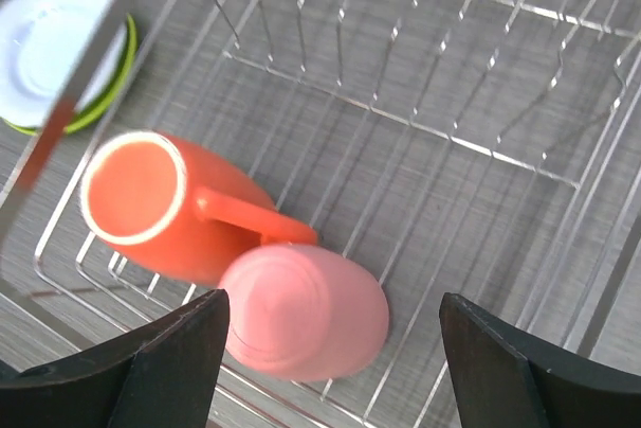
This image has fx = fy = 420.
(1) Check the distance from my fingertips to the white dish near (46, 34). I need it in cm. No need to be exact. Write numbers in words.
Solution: forty-two centimetres
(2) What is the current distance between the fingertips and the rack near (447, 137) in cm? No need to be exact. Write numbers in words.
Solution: twenty-one centimetres
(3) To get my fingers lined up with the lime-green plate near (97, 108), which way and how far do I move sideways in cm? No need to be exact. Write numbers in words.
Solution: left twenty centimetres
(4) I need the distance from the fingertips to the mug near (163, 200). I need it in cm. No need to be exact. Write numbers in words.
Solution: ten centimetres
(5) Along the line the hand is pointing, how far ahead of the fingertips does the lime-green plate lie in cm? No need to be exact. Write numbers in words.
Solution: twenty-three centimetres
